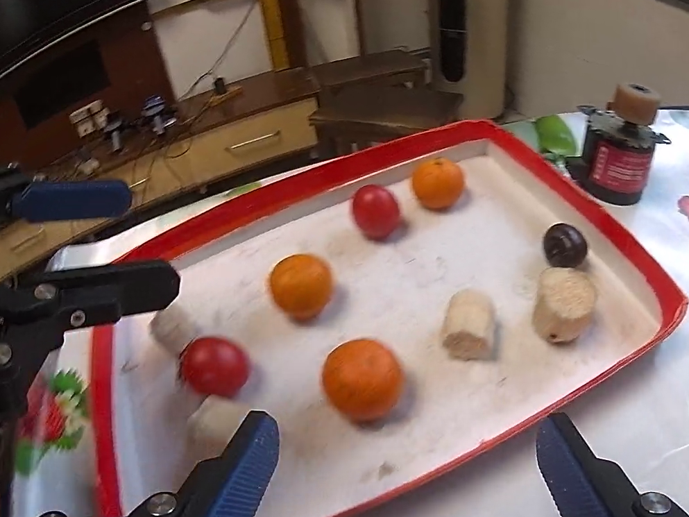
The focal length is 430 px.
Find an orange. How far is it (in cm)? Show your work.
Position in the image: (361, 377)
Edge pixels: (334, 350), (391, 408)
Apparent size = √((391 - 334)² + (408 - 350)²) = 81 px
True size ≈ 3.5 cm
Depth = focal length · true size / apparent size = 430 · 3.5 / 81 = 18.6 cm
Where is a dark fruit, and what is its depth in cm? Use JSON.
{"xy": [565, 245], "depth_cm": 22.7}
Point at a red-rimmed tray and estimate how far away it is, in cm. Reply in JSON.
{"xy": [457, 408], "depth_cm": 19.3}
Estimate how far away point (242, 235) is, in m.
0.273
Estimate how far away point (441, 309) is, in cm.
22.8
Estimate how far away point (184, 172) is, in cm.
151.3
